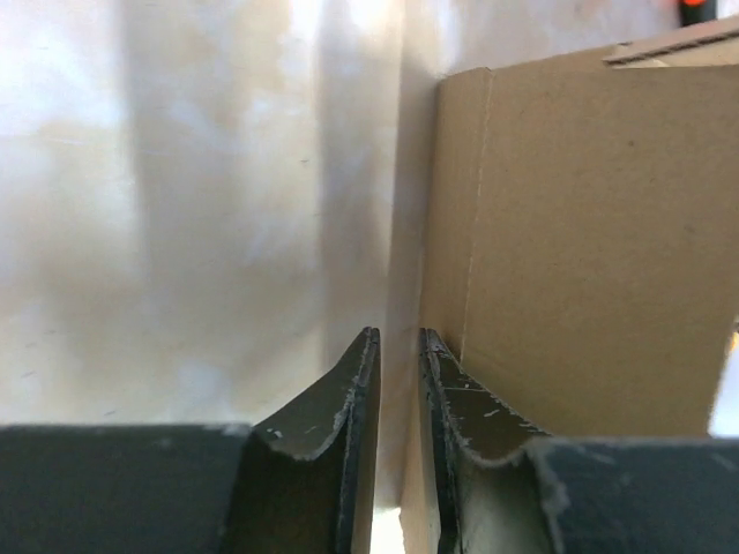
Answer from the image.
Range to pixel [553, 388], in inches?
3.8 in

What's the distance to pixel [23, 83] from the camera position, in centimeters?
9.3 cm

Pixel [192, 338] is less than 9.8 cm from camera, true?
no

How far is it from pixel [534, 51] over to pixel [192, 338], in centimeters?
17.5 cm

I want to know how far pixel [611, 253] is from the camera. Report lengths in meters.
0.083 m

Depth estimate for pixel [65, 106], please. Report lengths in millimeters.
98 mm

